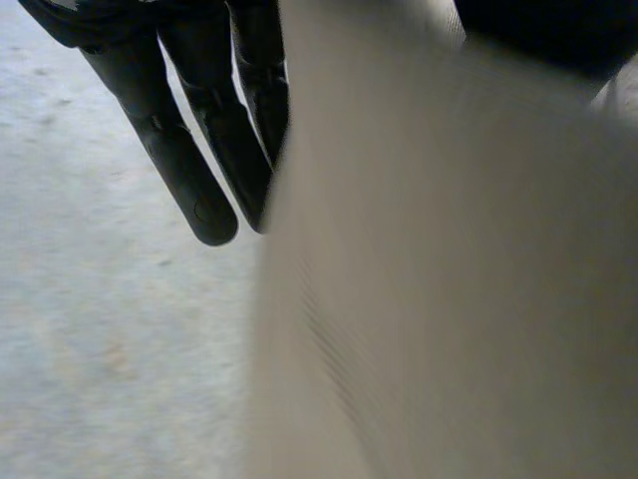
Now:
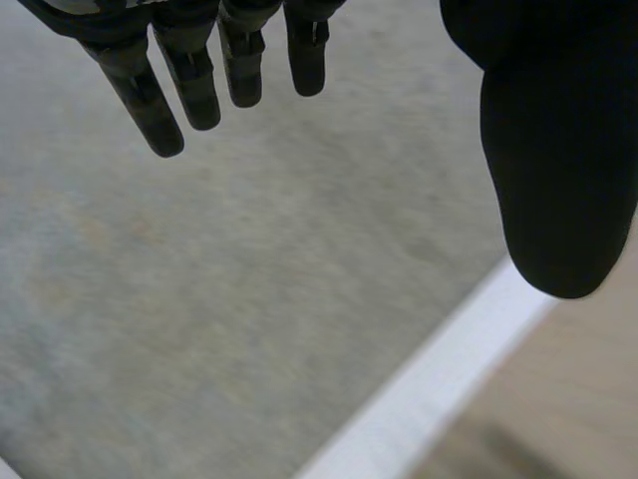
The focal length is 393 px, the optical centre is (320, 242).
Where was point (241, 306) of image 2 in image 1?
[204, 462]
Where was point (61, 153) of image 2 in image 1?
[54, 273]
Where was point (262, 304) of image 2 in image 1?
[227, 462]
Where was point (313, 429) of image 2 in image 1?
out of view
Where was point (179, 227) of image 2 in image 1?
[156, 364]
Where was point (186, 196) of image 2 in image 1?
[171, 332]
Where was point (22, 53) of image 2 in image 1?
[46, 177]
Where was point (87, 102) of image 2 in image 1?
[94, 228]
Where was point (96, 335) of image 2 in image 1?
out of view
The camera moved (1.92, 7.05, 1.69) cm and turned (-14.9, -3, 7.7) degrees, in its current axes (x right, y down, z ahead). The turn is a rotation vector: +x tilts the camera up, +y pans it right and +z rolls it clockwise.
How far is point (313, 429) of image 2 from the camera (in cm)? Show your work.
Same point in image 1: out of view, so can't triangulate
Depth by eye ≈ 55.9 cm
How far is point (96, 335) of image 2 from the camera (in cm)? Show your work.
Same point in image 1: out of view, so can't triangulate
Depth by eye ≈ 52.4 cm
